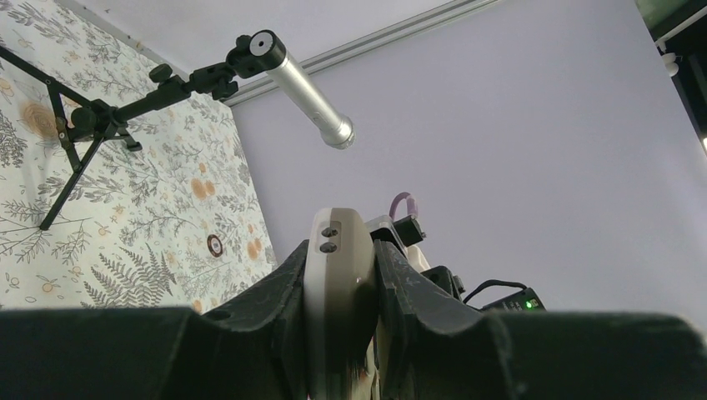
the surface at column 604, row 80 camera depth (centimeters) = 78
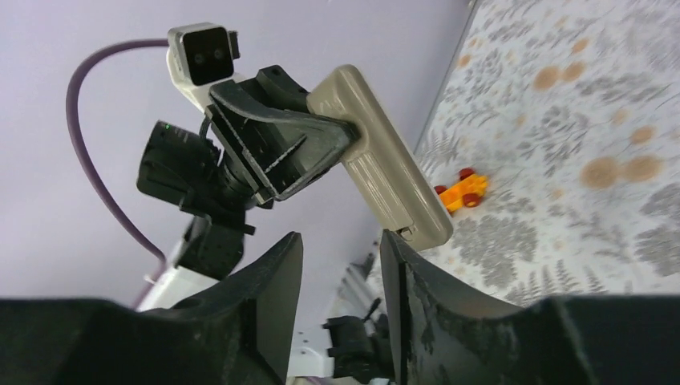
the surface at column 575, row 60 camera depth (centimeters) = 47
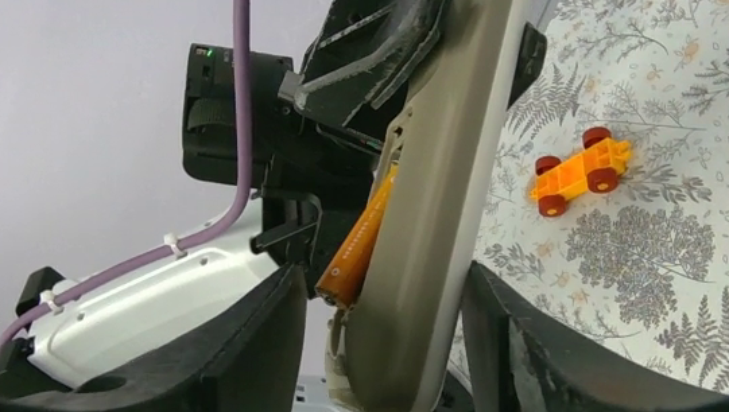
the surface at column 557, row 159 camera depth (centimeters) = 60
